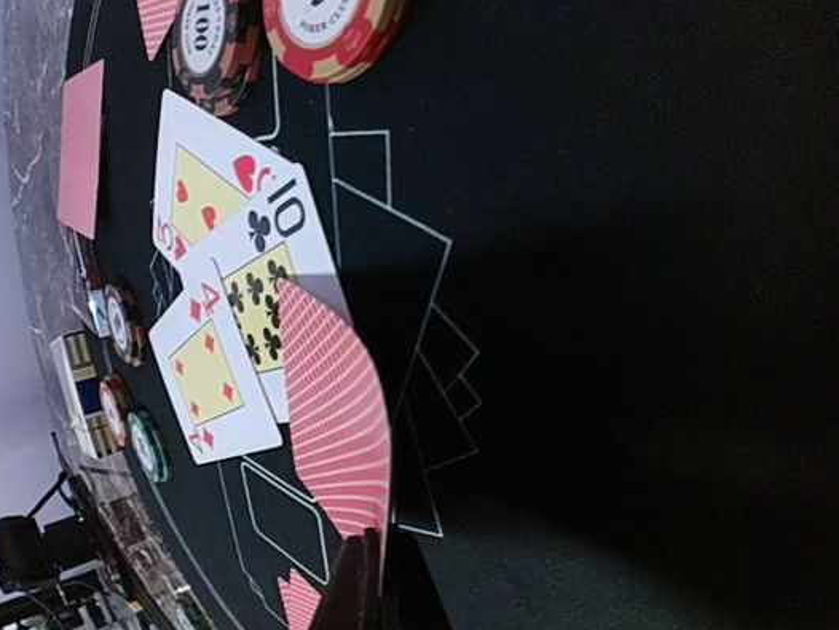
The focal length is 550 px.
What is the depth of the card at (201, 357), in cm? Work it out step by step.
Physical size ≈ 6.3 cm
Edge pixels: (178, 296), (239, 454)
Size in pixels = sqrt((239 - 178)^2 + (454 - 296)^2) = 169 px
Depth = focal length * physical size / size in pixels = 550 * 6.3 / 169 = 20.5 cm
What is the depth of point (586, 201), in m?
0.079
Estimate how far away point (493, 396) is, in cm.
10.0
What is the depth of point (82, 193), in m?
0.258
